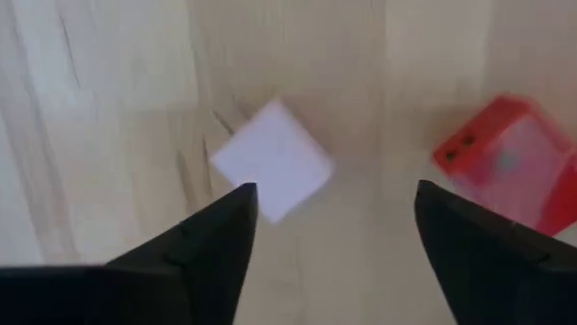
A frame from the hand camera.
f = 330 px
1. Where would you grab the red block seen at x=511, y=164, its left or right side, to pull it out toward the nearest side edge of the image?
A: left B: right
B: right
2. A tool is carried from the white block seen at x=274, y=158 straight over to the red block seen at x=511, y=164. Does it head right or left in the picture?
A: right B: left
A: right
